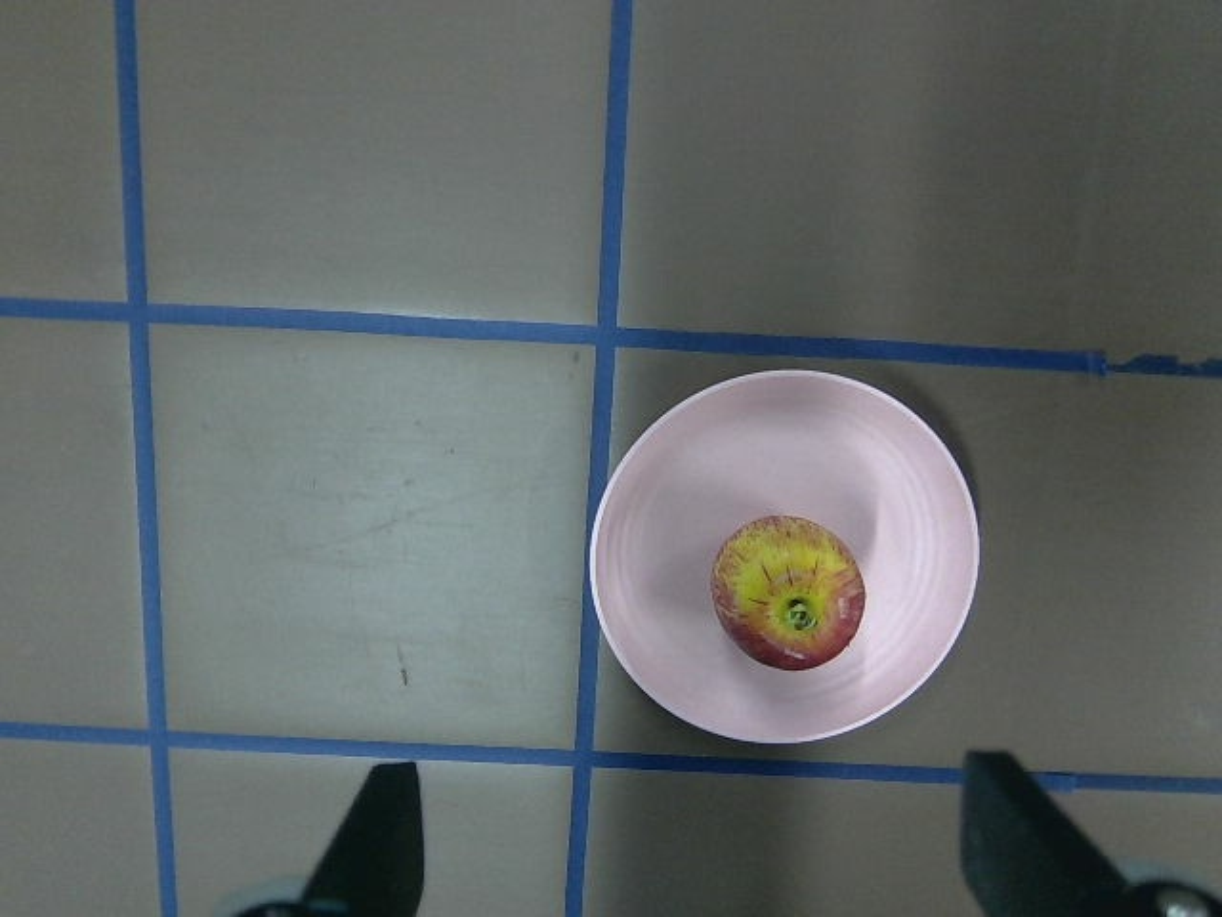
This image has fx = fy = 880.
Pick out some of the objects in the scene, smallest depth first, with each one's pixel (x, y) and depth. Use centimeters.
- red apple: [787, 591], 40.9 cm
- pink plate: [841, 453], 46.5 cm

